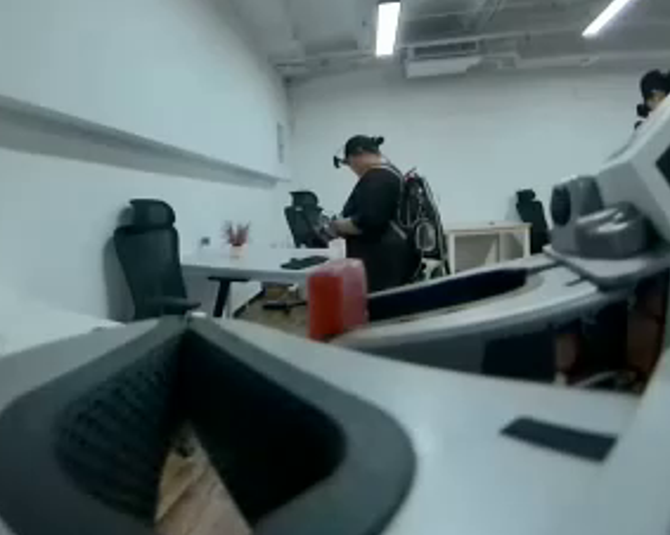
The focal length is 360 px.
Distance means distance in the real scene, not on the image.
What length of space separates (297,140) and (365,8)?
204.2 centimetres

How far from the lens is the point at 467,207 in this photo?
4.78 meters

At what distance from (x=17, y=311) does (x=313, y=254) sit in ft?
6.27

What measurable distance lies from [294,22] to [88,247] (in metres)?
3.27

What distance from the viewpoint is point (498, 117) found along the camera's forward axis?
463.1 cm

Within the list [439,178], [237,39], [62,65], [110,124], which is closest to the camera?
[62,65]

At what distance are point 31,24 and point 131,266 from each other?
1.16 metres

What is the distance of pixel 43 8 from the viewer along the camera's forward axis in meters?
0.72

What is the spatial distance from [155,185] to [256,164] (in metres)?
1.54

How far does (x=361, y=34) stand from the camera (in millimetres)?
3801

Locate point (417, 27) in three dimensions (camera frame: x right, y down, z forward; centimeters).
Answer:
(118.7, -270.4, 380.3)

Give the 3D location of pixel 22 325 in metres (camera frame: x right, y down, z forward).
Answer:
(-0.849, 0.238, 0.798)

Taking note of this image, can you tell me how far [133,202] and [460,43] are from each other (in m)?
4.21

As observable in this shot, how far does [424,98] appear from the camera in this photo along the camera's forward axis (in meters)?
4.65

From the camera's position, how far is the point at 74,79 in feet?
3.13

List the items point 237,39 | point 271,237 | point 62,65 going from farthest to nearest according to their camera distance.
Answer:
point 271,237 → point 237,39 → point 62,65

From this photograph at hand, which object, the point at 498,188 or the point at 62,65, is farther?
the point at 498,188

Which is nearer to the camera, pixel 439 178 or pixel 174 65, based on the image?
pixel 174 65

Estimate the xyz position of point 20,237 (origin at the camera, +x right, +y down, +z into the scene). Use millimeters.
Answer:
(-1105, -28, 972)

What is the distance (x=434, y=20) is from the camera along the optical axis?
3693 millimetres

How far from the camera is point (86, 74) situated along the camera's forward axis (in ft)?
3.31

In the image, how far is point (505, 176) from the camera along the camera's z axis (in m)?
4.72

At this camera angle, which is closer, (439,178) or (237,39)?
(237,39)
